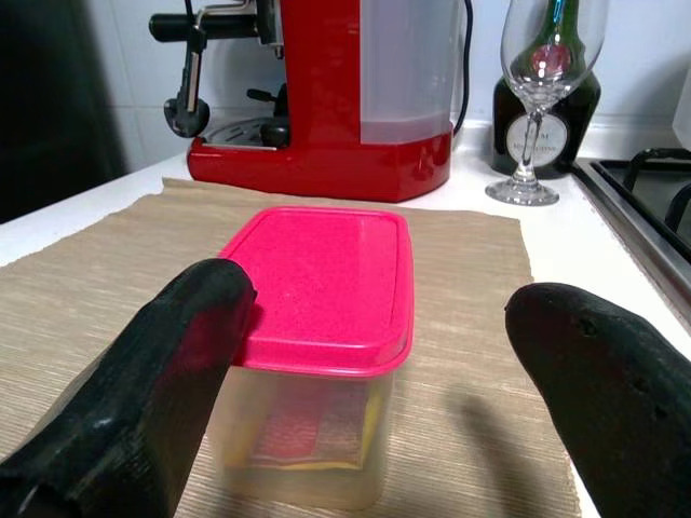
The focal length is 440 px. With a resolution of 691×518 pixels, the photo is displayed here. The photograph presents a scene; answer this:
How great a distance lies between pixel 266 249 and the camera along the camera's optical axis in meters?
0.148

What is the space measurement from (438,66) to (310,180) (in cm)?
15.1

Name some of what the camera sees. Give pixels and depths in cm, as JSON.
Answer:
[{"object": "pink-lidded food container", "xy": [320, 324], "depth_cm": 11.3}]

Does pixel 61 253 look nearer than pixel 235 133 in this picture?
Yes

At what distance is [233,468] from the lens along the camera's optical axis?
0.449 ft

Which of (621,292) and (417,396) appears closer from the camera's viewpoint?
(417,396)

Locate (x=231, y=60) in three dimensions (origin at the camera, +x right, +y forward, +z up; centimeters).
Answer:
(-15.8, 60.2, 26.9)

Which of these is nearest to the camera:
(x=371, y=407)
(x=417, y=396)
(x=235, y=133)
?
(x=371, y=407)

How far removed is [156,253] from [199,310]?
25.2 cm

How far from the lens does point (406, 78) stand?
0.363 metres

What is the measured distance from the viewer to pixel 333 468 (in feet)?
0.429

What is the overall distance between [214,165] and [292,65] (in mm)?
124

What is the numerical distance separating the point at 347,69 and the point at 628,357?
338 millimetres

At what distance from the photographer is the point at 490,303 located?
242mm

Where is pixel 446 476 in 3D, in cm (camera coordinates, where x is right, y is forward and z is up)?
(3.3, 14.4, -7.3)

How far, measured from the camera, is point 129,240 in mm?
323

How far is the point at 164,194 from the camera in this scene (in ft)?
1.363

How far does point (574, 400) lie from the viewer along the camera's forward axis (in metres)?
0.081
